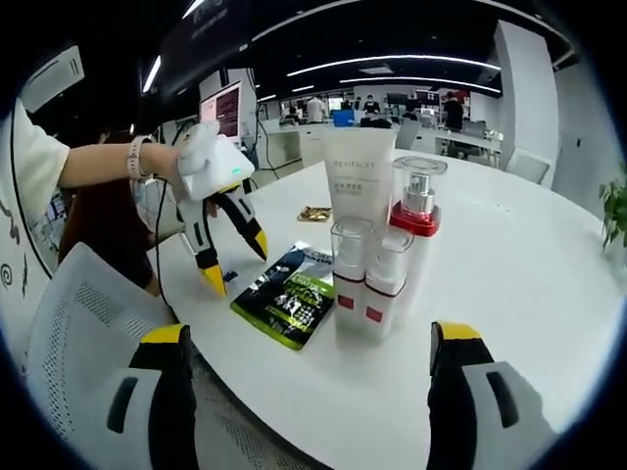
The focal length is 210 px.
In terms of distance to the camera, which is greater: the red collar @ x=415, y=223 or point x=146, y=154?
Point x=146, y=154 lies farther out.
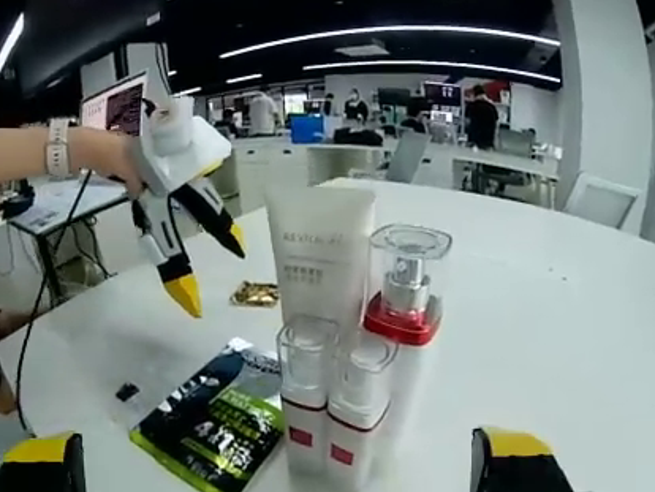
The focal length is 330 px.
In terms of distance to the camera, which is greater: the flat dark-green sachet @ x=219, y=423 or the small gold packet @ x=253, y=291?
The small gold packet lies farther out.
